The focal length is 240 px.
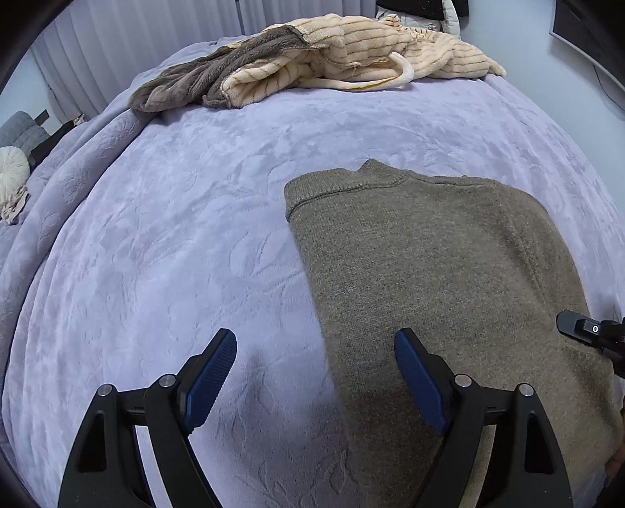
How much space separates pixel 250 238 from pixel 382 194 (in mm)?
101

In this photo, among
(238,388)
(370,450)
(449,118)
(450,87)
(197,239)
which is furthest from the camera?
(450,87)

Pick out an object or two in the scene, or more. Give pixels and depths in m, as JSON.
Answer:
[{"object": "bed", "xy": [175, 235], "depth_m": 0.193}]

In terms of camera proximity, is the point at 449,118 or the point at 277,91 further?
the point at 277,91

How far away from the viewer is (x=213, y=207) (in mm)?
198

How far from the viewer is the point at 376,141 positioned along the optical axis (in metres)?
0.205

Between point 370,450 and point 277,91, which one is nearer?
point 370,450

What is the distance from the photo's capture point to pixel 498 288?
114mm

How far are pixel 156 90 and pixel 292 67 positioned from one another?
258 mm

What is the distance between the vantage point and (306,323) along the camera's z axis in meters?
0.147

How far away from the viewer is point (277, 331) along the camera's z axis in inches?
5.77

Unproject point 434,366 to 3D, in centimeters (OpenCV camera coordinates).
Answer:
(4.5, 3.8, 7.7)

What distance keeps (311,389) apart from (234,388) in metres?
0.050

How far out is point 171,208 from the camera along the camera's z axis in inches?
8.20

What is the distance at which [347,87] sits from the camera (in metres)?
0.276

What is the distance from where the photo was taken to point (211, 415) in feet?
0.407

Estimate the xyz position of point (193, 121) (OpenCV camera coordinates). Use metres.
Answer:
(-0.190, -0.226, 0.294)

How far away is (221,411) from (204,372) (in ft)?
0.246
